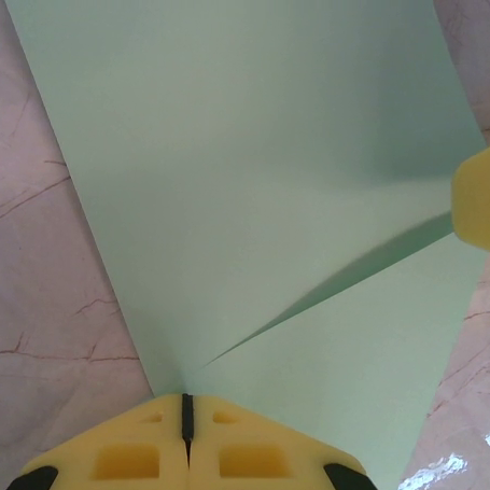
The paper at column 262, row 150 right of the gripper? Write 1 for yes and 0 for no. 1
Looking at this photo, what's the depth of the paper at column 262, row 150 in millimetres? No need to be exact. Just the number. 97
